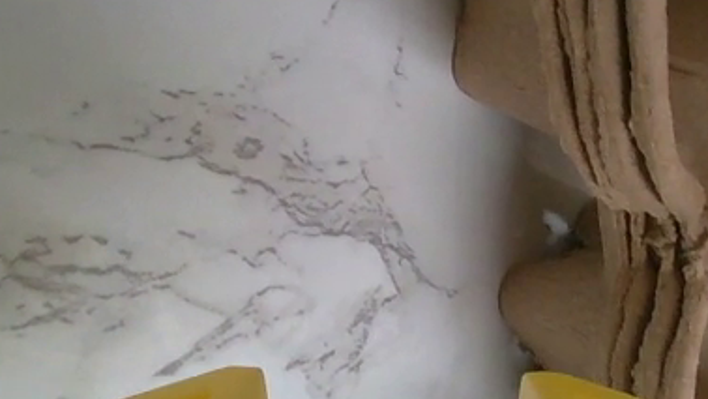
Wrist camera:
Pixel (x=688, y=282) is 2.1 inches above the tabletop.
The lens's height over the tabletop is 4.2 inches.
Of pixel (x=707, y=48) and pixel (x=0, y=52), pixel (x=707, y=48) is higher.
